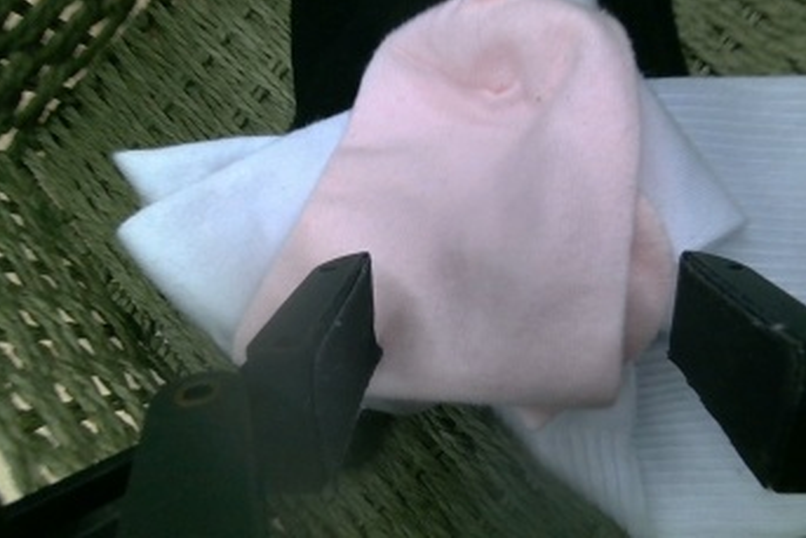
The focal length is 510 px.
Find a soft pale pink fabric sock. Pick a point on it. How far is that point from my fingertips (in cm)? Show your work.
Where the fingertips would meet: at (518, 285), depth ~ 11.2 cm
Soft pale pink fabric sock: at (478, 186), depth ~ 11.6 cm
Ahead = object depth - fingertip depth = 11.6 - 11.2 = 0.4 cm
Right of the fingertips ~ -0.9 cm
Down from the fingertips ~ -2.2 cm
Distance = sqrt(ahead**2 + right**2 + down**2) = sqrt(0.4**2 + (-0.9)**2 + (-2.2)**2) = 2.4 cm
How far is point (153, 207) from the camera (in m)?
0.125
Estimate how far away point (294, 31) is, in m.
0.172
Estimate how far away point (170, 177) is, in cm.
13.3
